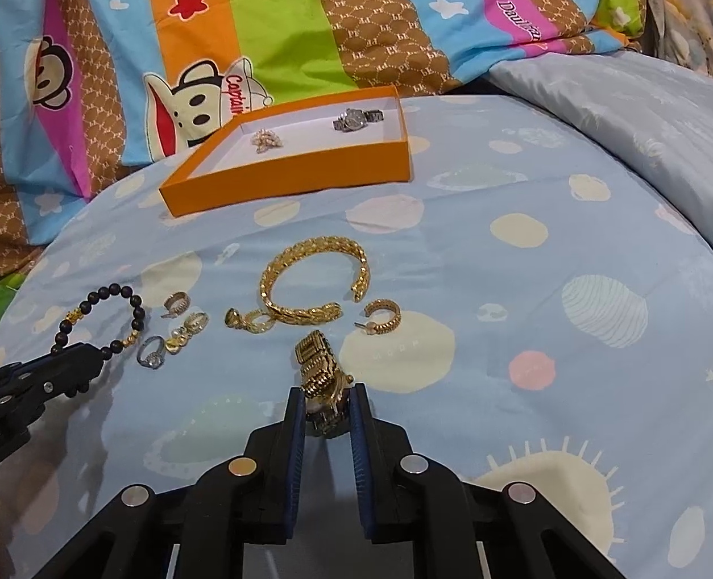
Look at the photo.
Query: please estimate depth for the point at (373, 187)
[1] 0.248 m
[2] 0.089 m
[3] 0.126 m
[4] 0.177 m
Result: [1] 0.248 m
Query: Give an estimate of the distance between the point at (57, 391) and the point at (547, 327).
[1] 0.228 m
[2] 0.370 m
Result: [1] 0.228 m
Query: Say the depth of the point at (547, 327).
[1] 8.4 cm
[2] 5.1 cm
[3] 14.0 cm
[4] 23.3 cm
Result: [3] 14.0 cm
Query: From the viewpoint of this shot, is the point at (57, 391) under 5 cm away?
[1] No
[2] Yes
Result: [1] No
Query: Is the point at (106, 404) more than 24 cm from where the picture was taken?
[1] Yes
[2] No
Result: [2] No
